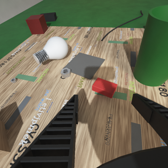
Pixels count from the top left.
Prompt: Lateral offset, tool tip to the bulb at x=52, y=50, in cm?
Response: 9.4cm to the left

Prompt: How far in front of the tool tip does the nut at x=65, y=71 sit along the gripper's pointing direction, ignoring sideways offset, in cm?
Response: Approx. 9.8cm

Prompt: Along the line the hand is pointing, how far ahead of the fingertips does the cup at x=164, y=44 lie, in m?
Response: Approx. 0.012m

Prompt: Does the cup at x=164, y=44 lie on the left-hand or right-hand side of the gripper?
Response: Right

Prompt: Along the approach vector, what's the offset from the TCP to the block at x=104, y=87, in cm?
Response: Approx. 3.7cm

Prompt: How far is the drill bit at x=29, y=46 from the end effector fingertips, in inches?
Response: Approx. 11.6in

